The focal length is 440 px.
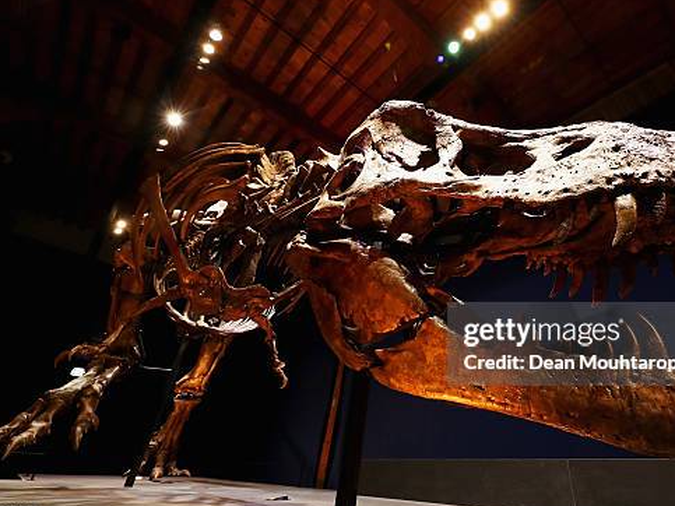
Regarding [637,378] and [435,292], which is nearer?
[637,378]

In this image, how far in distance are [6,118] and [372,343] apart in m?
6.47

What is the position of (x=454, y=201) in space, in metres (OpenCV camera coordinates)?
(0.44, -0.19, 1.65)

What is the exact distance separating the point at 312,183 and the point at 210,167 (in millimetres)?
1651

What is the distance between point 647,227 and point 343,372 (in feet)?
18.3

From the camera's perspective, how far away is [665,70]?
3.89 m

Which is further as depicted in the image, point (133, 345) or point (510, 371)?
point (133, 345)

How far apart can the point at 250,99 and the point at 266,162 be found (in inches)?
69.9

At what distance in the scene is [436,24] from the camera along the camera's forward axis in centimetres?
406

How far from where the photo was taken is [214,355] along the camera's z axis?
15.1ft

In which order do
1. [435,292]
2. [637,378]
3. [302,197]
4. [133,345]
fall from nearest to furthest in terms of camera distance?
[637,378] < [435,292] < [302,197] < [133,345]

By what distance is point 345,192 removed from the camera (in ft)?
6.23

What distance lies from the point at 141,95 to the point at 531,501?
6099mm

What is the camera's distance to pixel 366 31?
4.26 m

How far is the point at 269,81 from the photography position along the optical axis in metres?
5.10

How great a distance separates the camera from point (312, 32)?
4389 millimetres

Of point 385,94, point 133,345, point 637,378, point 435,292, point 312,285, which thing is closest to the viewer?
point 637,378

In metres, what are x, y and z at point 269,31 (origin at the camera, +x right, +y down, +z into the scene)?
(-0.67, -2.21, 4.49)

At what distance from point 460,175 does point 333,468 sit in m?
5.64

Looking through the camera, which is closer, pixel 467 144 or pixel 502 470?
pixel 467 144

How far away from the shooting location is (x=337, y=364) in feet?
21.6

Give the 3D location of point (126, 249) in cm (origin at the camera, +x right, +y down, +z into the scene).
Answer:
(-197, -3, 434)

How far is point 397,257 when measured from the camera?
166 centimetres
